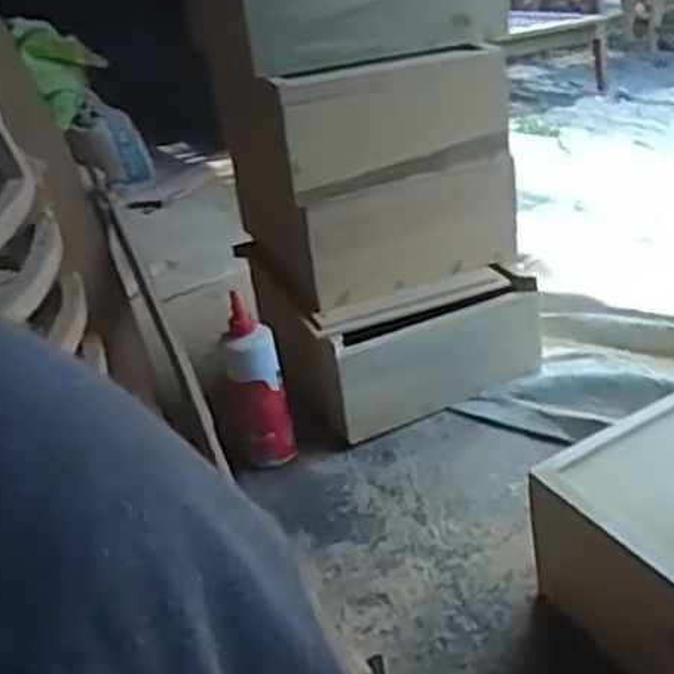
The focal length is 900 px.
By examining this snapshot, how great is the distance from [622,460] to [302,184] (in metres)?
0.503

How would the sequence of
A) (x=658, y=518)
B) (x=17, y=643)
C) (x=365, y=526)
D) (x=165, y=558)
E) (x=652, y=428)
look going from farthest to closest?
1. (x=365, y=526)
2. (x=652, y=428)
3. (x=658, y=518)
4. (x=165, y=558)
5. (x=17, y=643)

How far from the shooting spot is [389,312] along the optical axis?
3.838 ft

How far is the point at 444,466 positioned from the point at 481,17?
22.86 inches

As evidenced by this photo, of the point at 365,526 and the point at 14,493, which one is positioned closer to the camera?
the point at 14,493

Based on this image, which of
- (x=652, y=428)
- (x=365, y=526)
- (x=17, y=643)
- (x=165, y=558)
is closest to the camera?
(x=17, y=643)

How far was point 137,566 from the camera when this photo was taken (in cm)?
13.7

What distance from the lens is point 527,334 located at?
47.11 inches

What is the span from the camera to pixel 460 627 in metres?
0.907

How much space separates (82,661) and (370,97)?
1.104 meters

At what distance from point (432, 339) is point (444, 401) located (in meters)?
0.104

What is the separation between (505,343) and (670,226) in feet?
2.577

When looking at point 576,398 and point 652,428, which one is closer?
point 652,428

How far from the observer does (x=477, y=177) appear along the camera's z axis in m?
1.146

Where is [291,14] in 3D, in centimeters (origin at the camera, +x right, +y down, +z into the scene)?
(-5.3, -39.7, 107.6)

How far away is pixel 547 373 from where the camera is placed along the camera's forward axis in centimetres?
124.4

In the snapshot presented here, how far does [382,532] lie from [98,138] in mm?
1539

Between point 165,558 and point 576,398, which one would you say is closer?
point 165,558

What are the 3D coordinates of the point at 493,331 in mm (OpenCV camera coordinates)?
(206, -9, 1151)

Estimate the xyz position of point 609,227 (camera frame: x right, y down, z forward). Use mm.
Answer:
(559, -224, 1772)

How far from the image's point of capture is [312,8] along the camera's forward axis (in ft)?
3.530

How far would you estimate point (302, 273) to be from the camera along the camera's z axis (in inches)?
64.10

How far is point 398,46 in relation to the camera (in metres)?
1.122
